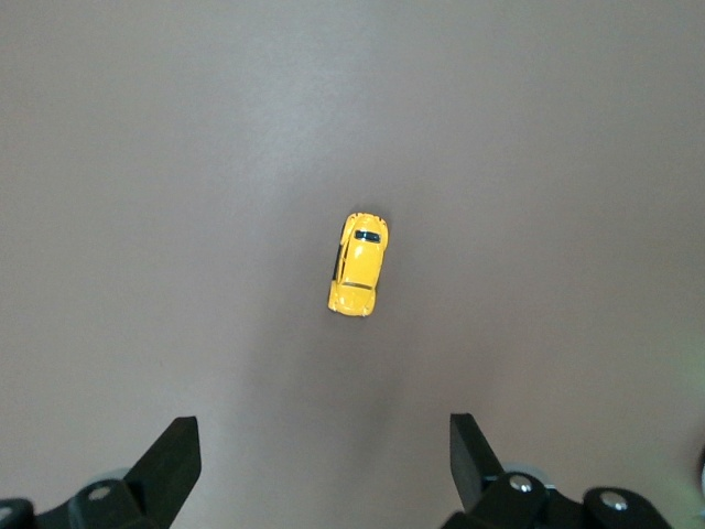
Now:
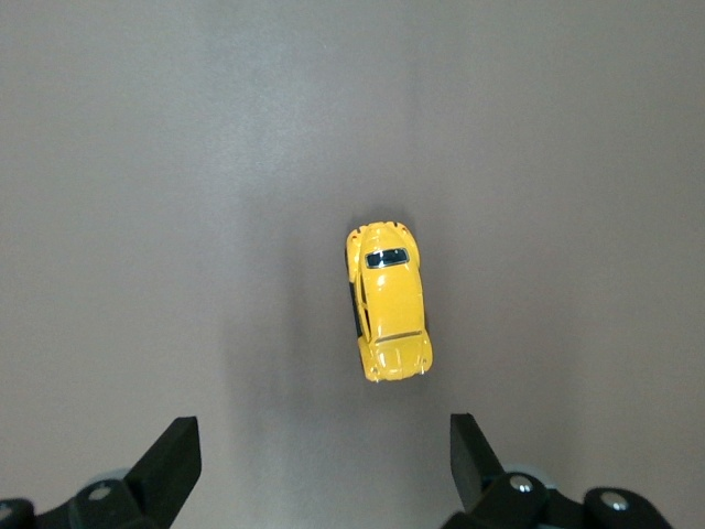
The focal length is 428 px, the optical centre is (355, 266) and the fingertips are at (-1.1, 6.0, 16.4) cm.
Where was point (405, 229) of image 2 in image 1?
[385, 224]
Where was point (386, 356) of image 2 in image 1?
[345, 296]
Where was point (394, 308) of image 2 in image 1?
[360, 268]
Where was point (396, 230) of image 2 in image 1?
[379, 223]
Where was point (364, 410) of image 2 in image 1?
[320, 330]
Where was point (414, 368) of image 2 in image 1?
[359, 311]
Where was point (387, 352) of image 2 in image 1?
[346, 293]
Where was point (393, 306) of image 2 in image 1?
[360, 267]
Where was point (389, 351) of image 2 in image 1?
[348, 293]
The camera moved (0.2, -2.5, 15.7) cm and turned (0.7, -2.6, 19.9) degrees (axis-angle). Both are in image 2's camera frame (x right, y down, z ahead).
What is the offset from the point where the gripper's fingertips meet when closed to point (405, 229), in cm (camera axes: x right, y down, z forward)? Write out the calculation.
Same point in image 1: (385, 224)
Lens distortion: small
Corrected for the turn = (385, 224) rotated by (-0.7, 2.6, -19.9) degrees = (389, 218)
Parallax in x = 389 - 405 = -16 px
Pixels from centre = 389 - 355 = 34 px
Depth = (focal length * move right - pixels from centre * move ahead) / parallax = (428 * 0.2 - 34 * 15.7) / (-16) = (85.6 - 533.8) / (-16) = -448.2 / (-16) = 28.0 cm
Right of the camera = (x - centre x) * depth / focal length = (405 - 355) * 28.0 / 428 = 3.3 cm
Down from the camera = (y - centre y) * depth / focal length = (229 - 266) * 28.0 / 428 = -2.4 cm
Offset = (right, down, depth) - fingertips = (3.3, -2.4, 28.0) - (-1.1, 6.0, 16.4) = (4.4, -8.4, 11.6) cm
Would the fingertips close on that exact spot? no
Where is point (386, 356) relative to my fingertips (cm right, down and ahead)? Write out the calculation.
Same point in image 1: (345, 296)
Lens distortion: small
Corrected for the turn = (345, 296) rotated by (-0.7, 2.6, -19.9) degrees = (376, 299)
Parallax in y = 299 - 356 = -57 px
Pixels from centre = 299 - 266 = 33 px
Depth = (focal length * move down - pixels from centre * move ahead) / parallax = (428 * (-2.5) - 33 * 15.7) / (-57) = (-1070 - 518.1) / (-57) = -1588.1 / (-57) = 27.9 cm
Right of the camera = (x - centre x) * depth / focal length = (386 - 355) * 27.9 / 428 = 2.0 cm
Down from the camera = (y - centre y) * depth / focal length = (356 - 266) * 27.9 / 428 = 5.9 cm
Offset = (right, down, depth) - fingertips = (2.0, 5.9, 27.9) - (-1.1, 6.0, 16.4) = (3.1, -0.1, 11.5) cm
Would the fingertips close on that exact spot? no
